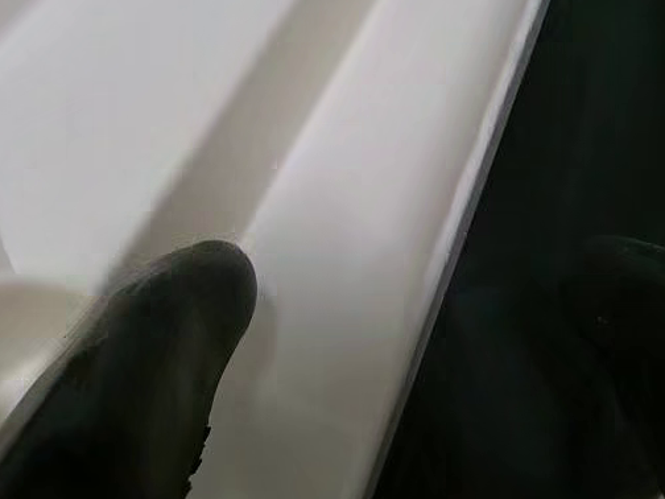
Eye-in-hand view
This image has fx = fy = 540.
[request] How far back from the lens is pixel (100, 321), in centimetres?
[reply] 7.0
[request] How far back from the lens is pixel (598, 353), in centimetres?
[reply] 8.9
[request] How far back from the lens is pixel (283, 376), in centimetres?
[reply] 11.0
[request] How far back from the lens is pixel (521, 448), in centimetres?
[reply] 10.4
